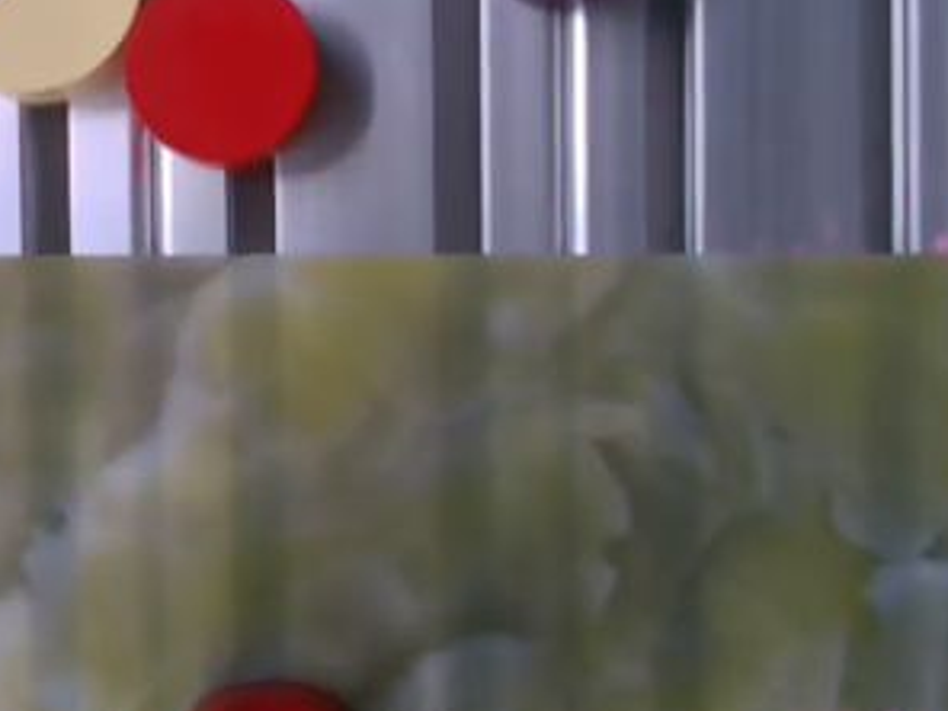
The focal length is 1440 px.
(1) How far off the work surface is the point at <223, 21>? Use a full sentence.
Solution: Relative to the work surface, the height of the point at <223, 21> is 17 millimeters.
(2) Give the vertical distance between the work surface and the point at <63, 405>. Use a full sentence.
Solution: Relative to the work surface, the height of the point at <63, 405> is 0 millimeters.
